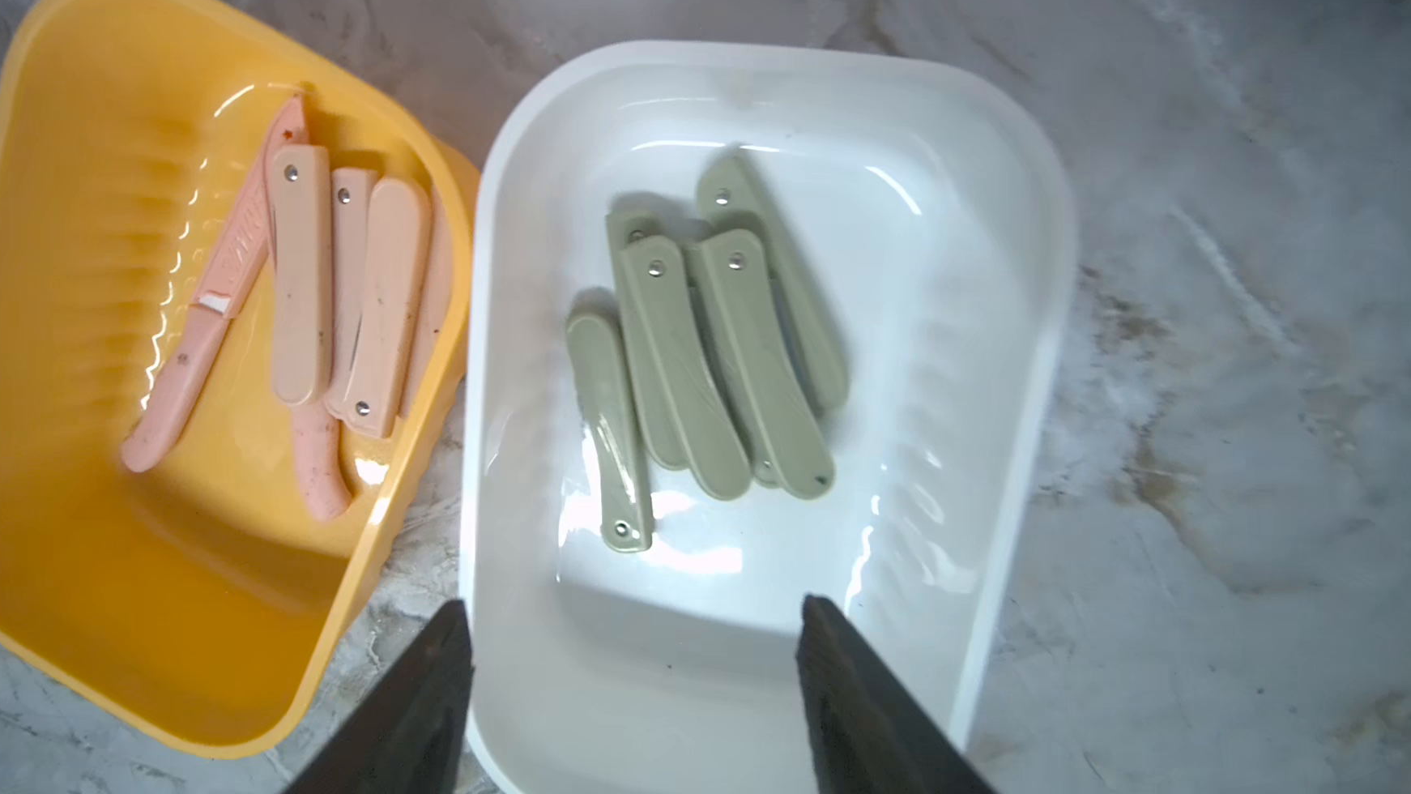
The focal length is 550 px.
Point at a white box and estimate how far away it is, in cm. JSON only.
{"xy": [966, 255], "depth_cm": 19.6}
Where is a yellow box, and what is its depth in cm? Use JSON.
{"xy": [83, 551], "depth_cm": 24.2}
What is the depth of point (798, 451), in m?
0.207
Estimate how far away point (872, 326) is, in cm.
21.5
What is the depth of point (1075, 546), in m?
0.219
